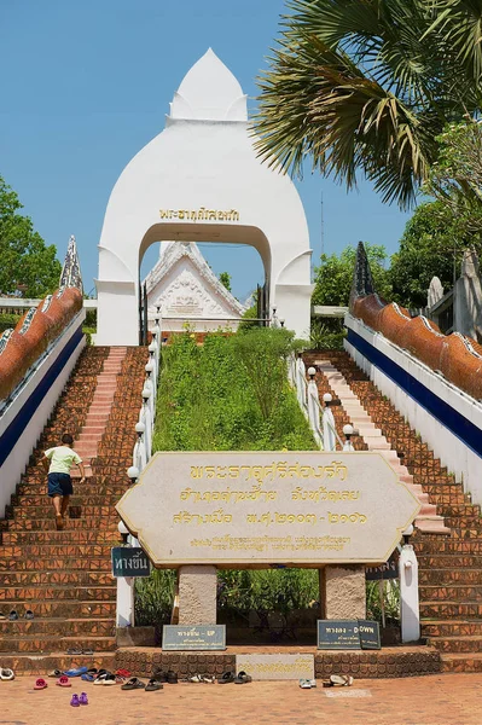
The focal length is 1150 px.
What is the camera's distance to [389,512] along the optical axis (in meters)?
8.72

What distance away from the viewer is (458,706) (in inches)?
285

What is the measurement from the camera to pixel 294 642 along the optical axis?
29.2 feet

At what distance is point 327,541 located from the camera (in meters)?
8.63

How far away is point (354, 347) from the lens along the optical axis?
63.1 ft

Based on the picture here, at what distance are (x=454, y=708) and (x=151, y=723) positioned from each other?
191 centimetres

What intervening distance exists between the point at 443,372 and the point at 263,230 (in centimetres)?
879

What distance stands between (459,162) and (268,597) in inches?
264

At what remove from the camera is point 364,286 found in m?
20.6

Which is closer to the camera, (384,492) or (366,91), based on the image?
(384,492)

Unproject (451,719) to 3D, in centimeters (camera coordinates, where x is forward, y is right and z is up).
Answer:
(686, 126, -214)

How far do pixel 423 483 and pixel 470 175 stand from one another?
4081 millimetres

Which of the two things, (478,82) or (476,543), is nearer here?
(476,543)

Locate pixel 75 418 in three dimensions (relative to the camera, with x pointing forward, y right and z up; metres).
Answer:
(14.88, -2.15, -0.73)

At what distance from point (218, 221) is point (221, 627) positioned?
1402cm

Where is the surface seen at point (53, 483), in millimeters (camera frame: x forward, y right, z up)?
(11055, -1807, -1172)

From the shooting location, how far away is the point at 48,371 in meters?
15.3

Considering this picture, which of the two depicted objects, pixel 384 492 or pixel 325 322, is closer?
pixel 384 492

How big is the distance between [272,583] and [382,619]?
1015 mm

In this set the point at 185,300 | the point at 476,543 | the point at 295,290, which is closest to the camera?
the point at 476,543

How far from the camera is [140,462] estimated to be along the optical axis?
11.3 meters

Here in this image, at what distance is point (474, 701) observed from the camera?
7406 mm

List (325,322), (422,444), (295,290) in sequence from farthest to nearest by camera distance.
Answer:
1. (325,322)
2. (295,290)
3. (422,444)
